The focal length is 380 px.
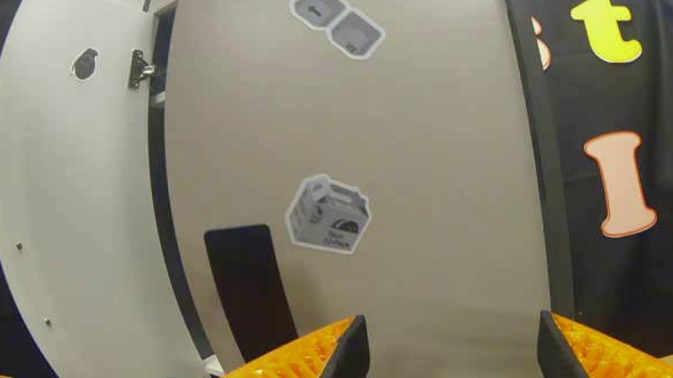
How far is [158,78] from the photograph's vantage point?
1.563 feet

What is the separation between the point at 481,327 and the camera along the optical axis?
25.5 cm

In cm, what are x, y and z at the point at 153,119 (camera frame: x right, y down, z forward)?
(-27.8, -10.5, 48.0)

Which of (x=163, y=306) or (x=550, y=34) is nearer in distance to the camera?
(x=163, y=306)

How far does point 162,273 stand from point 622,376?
51.8 cm

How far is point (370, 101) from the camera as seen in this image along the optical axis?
0.257 m

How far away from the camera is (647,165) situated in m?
0.664

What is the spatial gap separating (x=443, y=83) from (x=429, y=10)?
7.3cm

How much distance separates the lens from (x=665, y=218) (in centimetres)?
62.5

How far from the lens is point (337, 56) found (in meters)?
0.258

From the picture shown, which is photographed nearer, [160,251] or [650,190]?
[160,251]

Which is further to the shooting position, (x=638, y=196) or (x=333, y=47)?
(x=638, y=196)

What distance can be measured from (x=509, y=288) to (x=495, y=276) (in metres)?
0.016

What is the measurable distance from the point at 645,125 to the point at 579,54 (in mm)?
283

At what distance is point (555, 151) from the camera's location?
0.234m

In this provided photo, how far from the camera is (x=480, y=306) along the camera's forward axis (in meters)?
0.254

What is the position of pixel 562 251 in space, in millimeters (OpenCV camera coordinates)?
(170, 59, 237)
